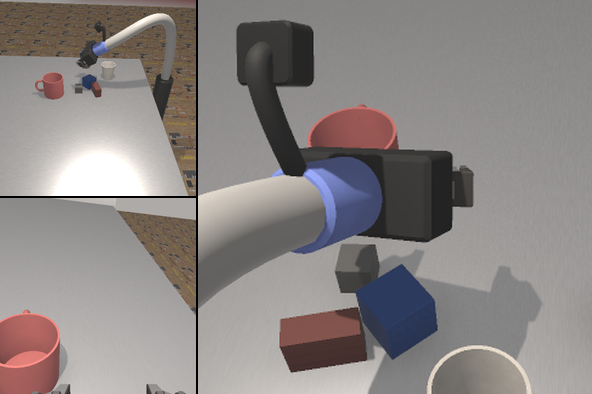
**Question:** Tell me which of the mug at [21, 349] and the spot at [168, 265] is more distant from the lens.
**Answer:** The spot at [168, 265]

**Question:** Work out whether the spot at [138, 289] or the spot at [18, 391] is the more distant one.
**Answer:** The spot at [138, 289]

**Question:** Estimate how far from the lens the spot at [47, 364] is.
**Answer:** 10.1 inches

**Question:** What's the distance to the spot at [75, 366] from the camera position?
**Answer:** 13.5 inches

